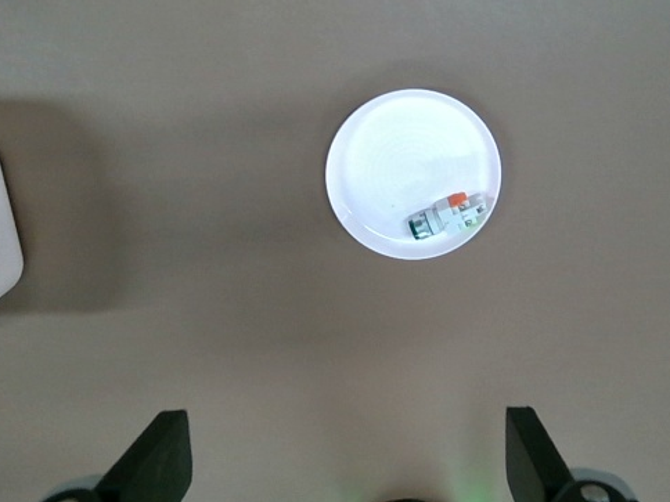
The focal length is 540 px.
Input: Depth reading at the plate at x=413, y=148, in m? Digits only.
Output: 0.570
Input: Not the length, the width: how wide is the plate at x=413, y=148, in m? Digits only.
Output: 0.185
